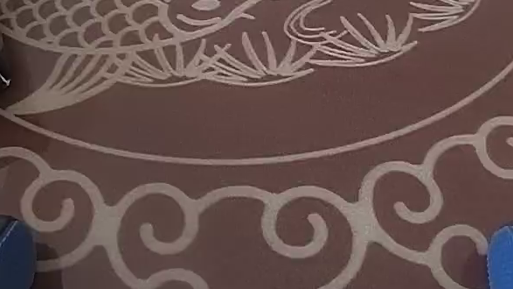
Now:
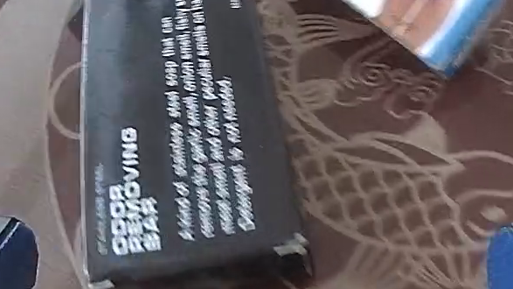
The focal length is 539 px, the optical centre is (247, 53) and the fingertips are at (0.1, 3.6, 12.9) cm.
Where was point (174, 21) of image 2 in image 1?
out of view
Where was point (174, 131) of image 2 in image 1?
out of view
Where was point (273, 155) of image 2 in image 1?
out of view
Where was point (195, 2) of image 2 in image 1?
out of view
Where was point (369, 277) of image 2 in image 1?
[73, 84]
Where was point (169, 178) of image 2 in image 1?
out of view
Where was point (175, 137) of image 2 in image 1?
out of view
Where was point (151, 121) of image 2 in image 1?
out of view
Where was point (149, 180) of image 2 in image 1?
out of view
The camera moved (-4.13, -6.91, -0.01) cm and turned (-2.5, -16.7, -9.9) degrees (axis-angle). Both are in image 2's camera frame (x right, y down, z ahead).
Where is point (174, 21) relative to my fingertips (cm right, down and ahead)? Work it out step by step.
Same point in image 1: out of view, so can't triangulate
Depth ≈ 17.1 cm
Right of the camera = (x - centre x) * depth / focal length = (174 - 247) * 17.1 / 539 = -2.3 cm
Down from the camera = (y - centre y) * depth / focal length = (21 - 53) * 17.1 / 539 = -1.0 cm
Offset = (right, down, depth) - fingertips = (-2.3, -1.0, 17.1) - (0.1, 3.6, 12.9) = (-2.4, -4.6, 4.2) cm
Would the fingertips close on that exact spot? no
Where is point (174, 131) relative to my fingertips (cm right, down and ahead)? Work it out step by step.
Same point in image 1: out of view, so can't triangulate
Depth ≈ 14.7 cm
Right of the camera = (x - centre x) * depth / focal length = (174 - 247) * 14.7 / 539 = -2.0 cm
Down from the camera = (y - centre y) * depth / focal length = (131 - 53) * 14.7 / 539 = 2.1 cm
Offset = (right, down, depth) - fingertips = (-2.0, 2.1, 14.7) - (0.1, 3.6, 12.9) = (-2.1, -1.5, 1.8) cm
Would the fingertips close on that exact spot? no
